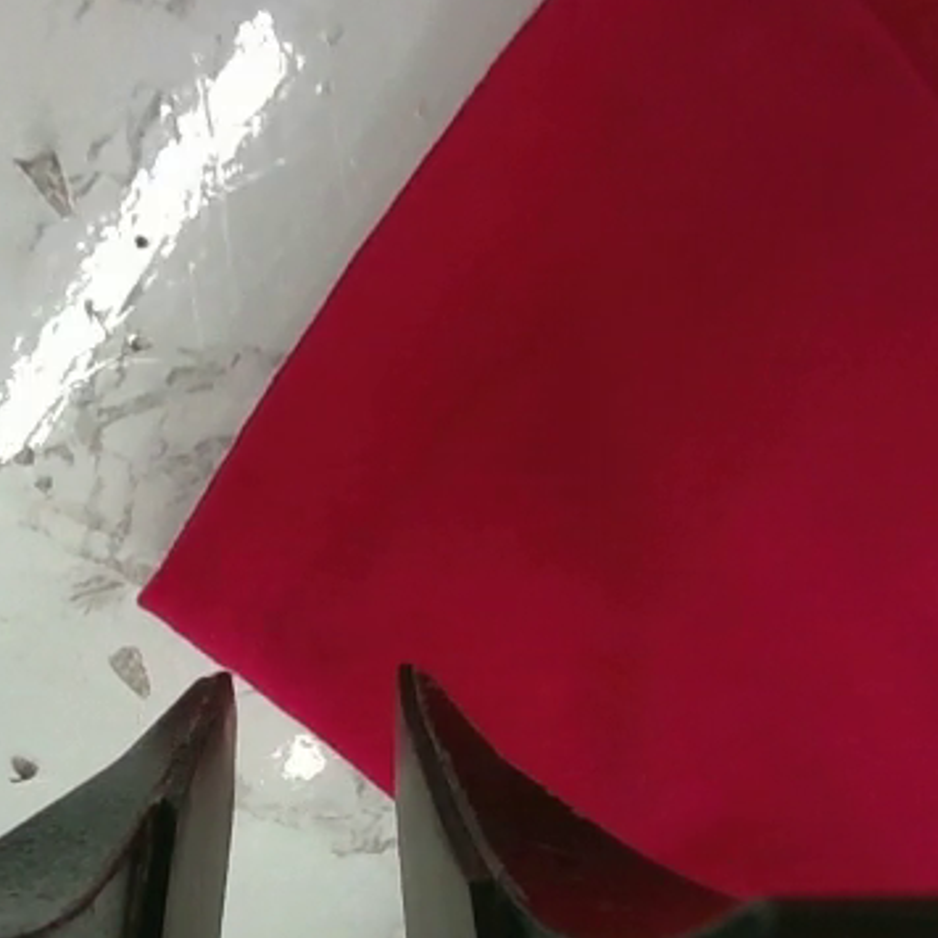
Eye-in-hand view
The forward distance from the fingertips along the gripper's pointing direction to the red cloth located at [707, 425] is 0.037 meters.
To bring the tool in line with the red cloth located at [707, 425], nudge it right.
